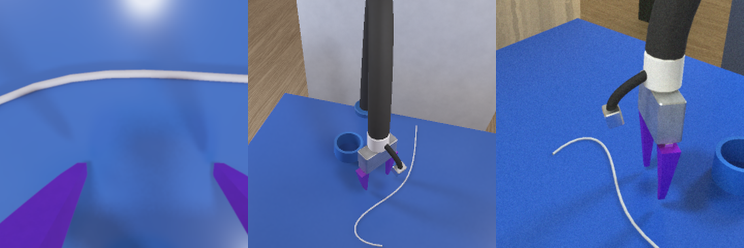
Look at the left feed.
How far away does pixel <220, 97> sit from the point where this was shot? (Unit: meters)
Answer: Approximately 0.127 meters
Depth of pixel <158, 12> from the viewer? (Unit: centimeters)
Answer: Approximately 11.9 centimeters
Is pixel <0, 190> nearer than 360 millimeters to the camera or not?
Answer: Yep
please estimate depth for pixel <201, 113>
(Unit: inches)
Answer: Approximately 5.2 inches
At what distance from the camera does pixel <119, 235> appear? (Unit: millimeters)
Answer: Approximately 162 millimeters
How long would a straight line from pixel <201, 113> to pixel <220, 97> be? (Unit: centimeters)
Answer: Approximately 1.5 centimeters
